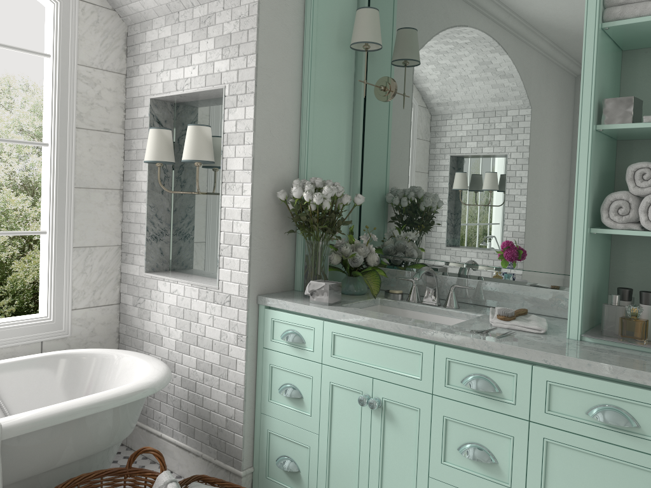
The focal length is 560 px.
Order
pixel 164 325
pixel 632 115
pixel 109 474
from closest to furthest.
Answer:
pixel 632 115, pixel 109 474, pixel 164 325

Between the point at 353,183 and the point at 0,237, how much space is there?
21.2 feet

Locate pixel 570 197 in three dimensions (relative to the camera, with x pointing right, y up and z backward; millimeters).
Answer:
(1173, 110, -2695)

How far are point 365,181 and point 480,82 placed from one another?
2.92 feet

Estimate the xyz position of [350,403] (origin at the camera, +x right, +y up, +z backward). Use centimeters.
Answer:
(12, -86, -263)

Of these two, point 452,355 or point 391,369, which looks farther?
point 391,369

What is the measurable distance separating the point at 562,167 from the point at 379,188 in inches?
41.4

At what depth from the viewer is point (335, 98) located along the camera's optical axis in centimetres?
335

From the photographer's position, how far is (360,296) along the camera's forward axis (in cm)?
311

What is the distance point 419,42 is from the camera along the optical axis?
3.21 metres

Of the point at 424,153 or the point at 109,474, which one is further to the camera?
the point at 424,153

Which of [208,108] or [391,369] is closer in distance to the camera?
[391,369]

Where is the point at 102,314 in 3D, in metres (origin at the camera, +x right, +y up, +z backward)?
(-1.43, -0.60, -3.63)

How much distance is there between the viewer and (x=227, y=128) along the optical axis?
9.99 feet

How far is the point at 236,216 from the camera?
9.85ft

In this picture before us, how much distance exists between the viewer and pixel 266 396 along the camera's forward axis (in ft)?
9.75

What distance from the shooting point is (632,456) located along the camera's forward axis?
74.4 inches

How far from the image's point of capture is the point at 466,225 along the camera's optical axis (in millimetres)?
3030

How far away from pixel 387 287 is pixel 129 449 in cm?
199

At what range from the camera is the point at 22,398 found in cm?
295

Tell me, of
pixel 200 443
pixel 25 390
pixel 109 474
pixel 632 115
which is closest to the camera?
pixel 632 115

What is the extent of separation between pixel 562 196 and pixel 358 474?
1.63 metres

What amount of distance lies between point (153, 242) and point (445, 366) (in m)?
2.07
